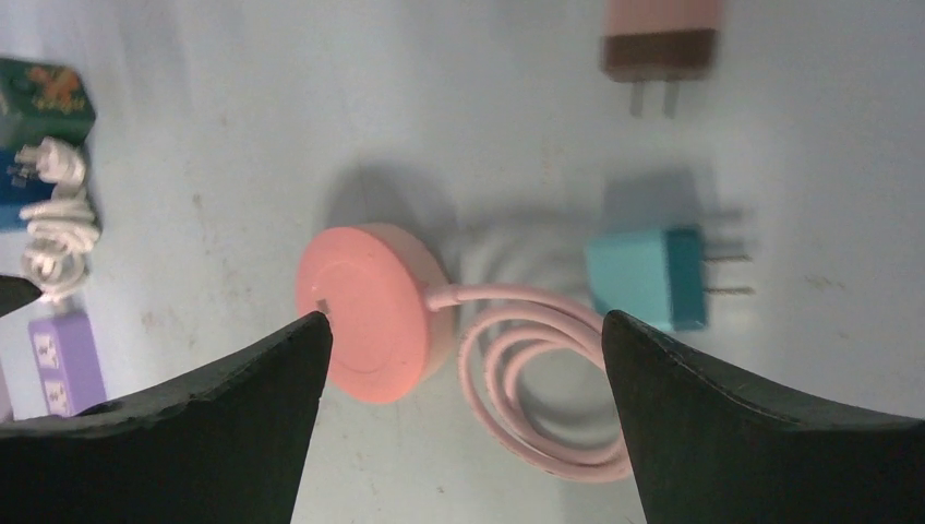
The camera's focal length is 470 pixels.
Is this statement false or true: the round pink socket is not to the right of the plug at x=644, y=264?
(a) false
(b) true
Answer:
(b) true
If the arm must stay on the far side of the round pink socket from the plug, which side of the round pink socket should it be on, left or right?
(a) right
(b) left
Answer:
(b) left
